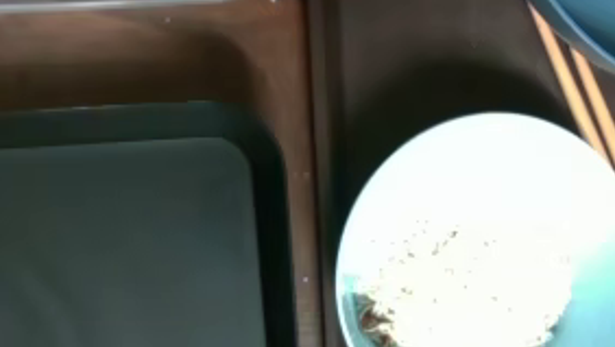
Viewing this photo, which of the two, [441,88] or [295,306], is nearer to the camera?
[295,306]

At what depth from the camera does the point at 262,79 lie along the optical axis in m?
0.29

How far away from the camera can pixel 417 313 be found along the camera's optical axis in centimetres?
28.0

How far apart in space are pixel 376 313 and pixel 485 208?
2.42 inches

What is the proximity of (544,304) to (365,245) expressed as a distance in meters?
0.08

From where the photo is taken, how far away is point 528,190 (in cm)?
28.1

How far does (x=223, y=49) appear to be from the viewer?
0.950 ft

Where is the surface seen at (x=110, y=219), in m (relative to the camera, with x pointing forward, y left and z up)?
(0.282, 0.076, -0.018)

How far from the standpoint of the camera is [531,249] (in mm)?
286

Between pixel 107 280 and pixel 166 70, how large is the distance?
0.09 metres

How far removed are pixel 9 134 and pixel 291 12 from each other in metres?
0.12

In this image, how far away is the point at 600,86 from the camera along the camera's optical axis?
0.31 meters

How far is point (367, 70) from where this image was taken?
0.29m

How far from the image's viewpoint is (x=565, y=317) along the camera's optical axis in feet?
0.94

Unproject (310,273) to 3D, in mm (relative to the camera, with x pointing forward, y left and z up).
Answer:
(288, -2, -41)

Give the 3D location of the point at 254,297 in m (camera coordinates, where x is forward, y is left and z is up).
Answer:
(0.287, 0.021, -0.051)

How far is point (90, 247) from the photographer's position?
280 mm

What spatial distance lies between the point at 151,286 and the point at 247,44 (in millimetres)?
103

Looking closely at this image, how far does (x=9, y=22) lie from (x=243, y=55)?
0.09 m
